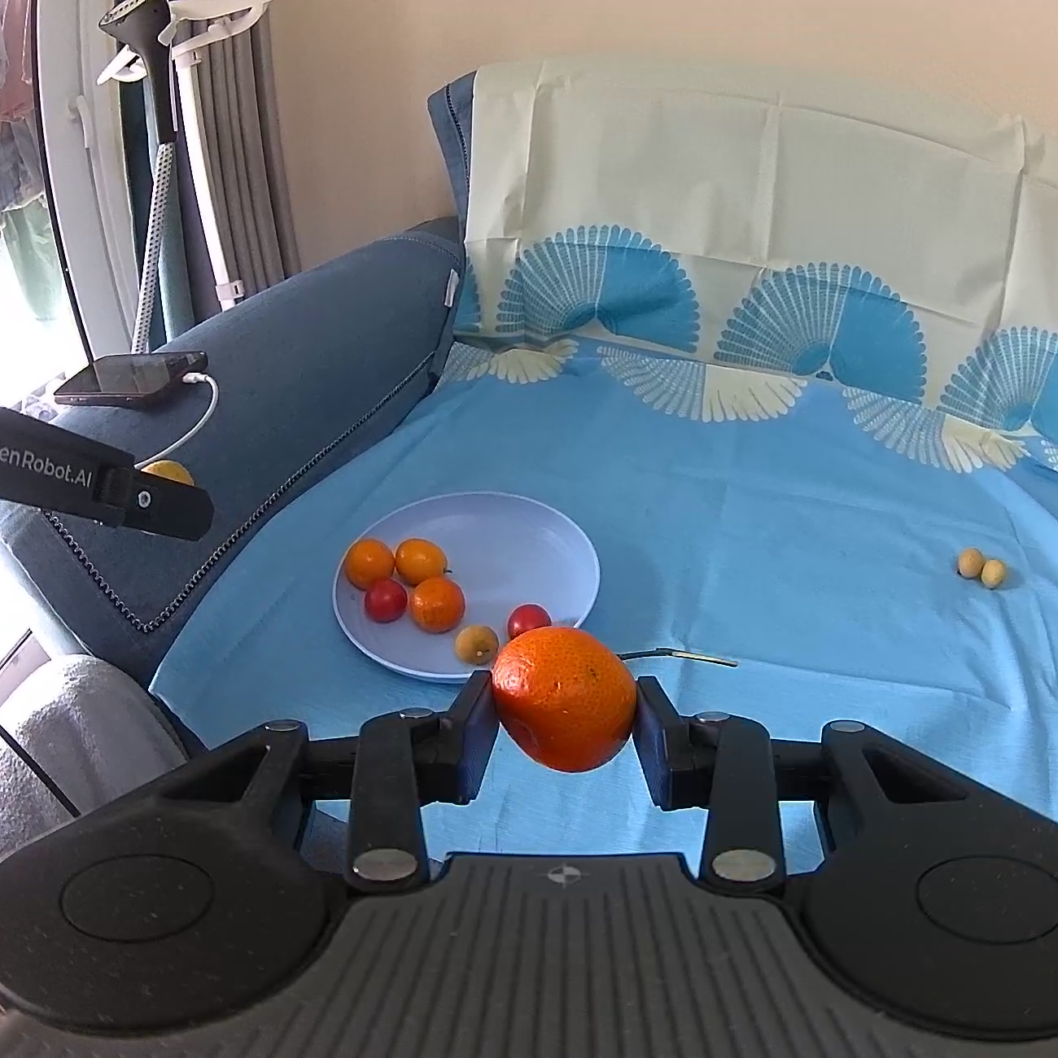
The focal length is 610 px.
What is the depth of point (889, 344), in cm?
64.6
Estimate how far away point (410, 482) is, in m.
0.56
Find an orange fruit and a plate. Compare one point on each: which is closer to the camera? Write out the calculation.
Orange fruit: pixel (566, 696), depth ≈ 12.4 cm
Plate: pixel (512, 548), depth ≈ 48.7 cm
Comparison: 12.4 < 48.7
Closer: orange fruit
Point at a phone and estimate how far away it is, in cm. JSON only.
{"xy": [141, 380], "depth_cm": 39.2}
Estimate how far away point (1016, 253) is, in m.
0.53
